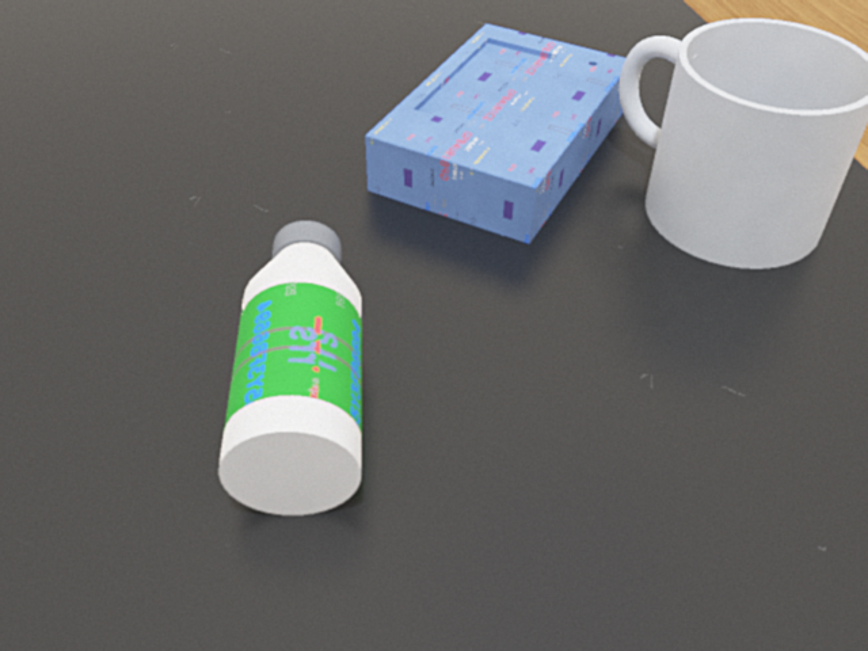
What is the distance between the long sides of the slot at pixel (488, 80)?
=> 44 mm
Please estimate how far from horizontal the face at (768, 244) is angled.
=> 90 degrees
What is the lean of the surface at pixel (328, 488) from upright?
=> 0 degrees
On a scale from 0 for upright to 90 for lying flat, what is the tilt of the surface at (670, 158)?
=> 0 degrees
